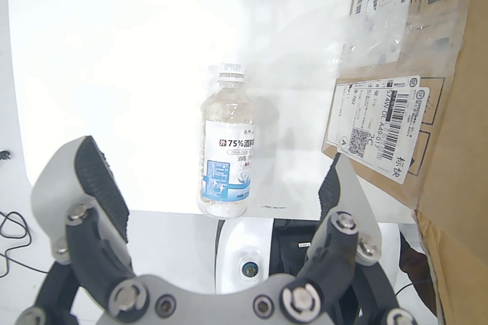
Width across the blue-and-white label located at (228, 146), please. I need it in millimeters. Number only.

51

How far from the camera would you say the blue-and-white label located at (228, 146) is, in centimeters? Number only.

24.7

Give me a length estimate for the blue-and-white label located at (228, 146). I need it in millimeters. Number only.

87

